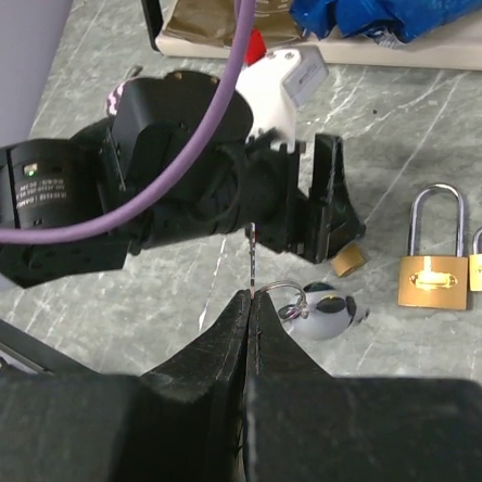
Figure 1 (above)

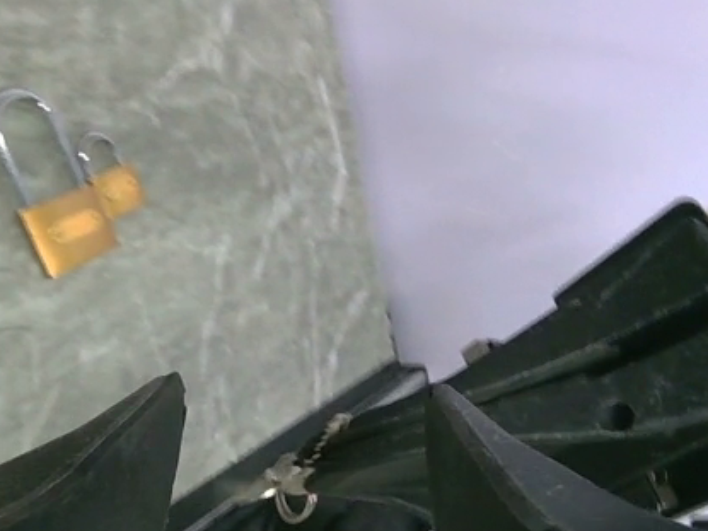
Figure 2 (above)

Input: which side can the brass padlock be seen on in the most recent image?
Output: left
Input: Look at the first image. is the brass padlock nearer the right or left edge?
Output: right
